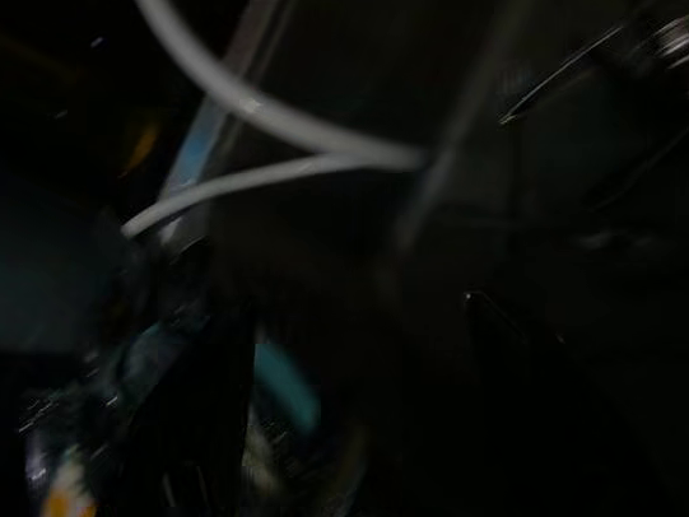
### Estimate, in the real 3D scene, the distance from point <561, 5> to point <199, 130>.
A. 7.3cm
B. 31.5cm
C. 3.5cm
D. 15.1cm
B

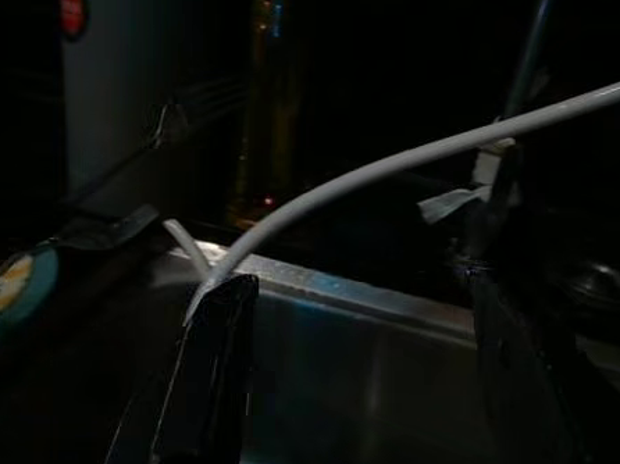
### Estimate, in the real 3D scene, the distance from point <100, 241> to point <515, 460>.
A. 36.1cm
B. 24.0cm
A

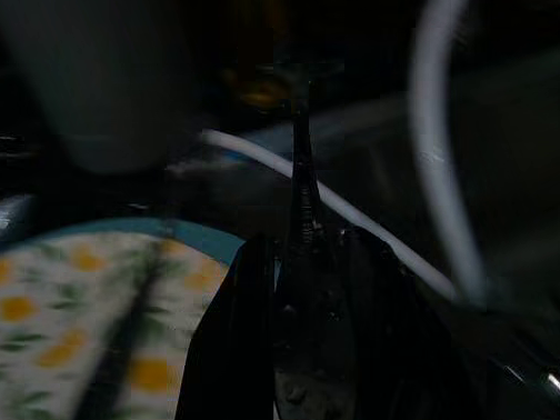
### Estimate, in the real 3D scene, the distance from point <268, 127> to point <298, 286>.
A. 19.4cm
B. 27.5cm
B

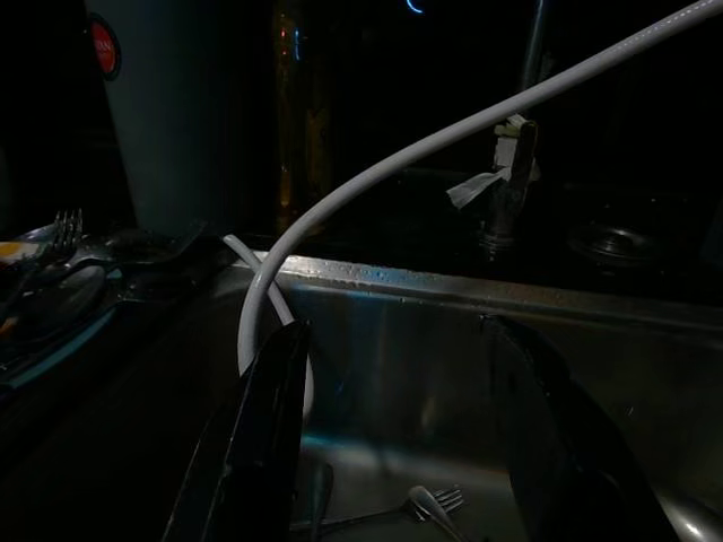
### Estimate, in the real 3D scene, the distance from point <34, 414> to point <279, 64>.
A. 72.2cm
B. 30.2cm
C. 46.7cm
B

